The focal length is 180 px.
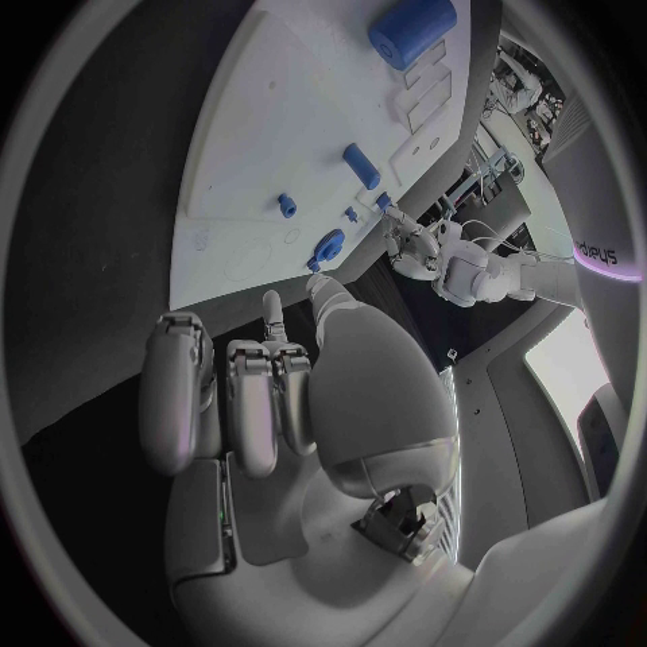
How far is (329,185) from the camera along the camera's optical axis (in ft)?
0.532

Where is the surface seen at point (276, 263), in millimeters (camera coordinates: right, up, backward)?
(-57, 65, -241)

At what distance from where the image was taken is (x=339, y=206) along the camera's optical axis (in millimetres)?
223

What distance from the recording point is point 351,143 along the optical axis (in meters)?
0.130

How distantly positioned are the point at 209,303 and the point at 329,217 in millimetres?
185

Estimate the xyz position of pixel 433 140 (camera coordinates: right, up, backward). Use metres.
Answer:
(0.179, 0.227, -0.194)

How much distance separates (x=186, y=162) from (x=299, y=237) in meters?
0.164

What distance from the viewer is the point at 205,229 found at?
12.0 cm

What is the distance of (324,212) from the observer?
0.696 ft

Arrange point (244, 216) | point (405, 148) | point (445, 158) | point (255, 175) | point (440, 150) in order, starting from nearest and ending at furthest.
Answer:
point (255, 175) → point (244, 216) → point (405, 148) → point (440, 150) → point (445, 158)

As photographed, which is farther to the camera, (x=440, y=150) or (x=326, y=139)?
(x=440, y=150)

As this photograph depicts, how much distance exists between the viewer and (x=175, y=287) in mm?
140

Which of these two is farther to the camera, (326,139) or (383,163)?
(383,163)

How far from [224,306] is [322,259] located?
17.3 cm

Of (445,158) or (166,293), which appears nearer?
(166,293)

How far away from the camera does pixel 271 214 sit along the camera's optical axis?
5.68 inches

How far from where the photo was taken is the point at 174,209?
9.5 cm

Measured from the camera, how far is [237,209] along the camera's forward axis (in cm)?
11.4

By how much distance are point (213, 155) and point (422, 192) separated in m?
0.506

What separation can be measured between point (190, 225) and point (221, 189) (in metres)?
0.039

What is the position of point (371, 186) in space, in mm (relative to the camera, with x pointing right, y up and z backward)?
(45, 93, -135)

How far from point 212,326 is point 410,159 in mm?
370

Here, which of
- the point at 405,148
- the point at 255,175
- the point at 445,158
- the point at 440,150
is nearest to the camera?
the point at 255,175
